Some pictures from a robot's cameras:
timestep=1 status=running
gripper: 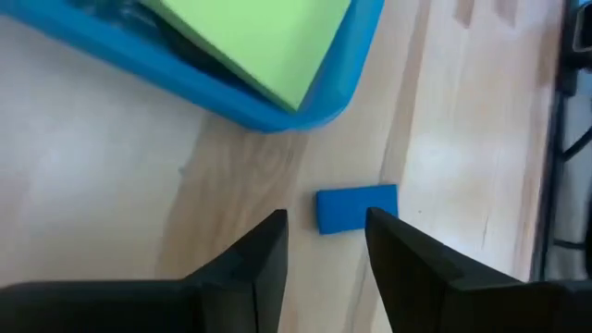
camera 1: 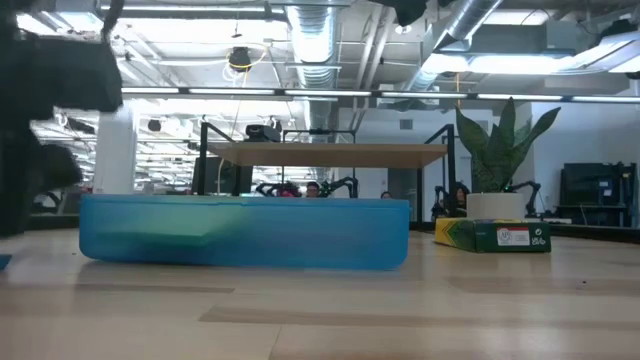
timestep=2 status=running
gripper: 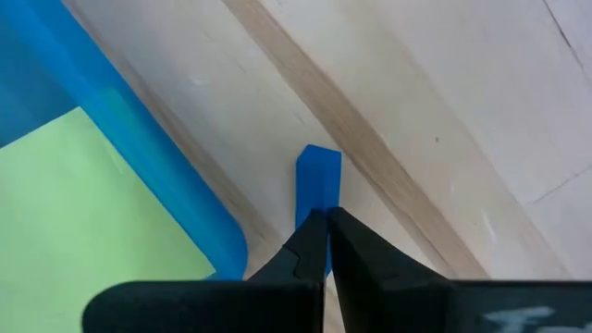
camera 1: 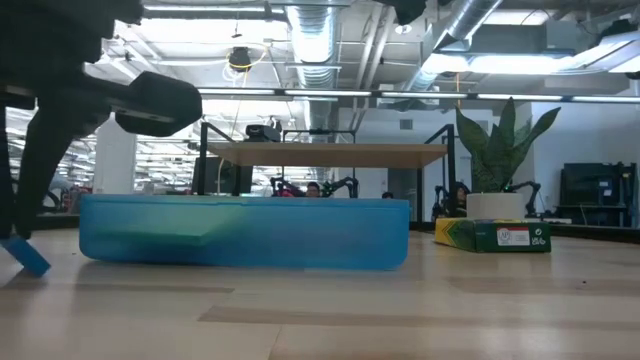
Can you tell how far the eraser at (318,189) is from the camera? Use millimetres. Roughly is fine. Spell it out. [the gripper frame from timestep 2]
one hundred twelve millimetres
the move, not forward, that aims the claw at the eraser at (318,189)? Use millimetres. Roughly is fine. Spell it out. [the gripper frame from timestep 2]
left by three millimetres, up by ten millimetres
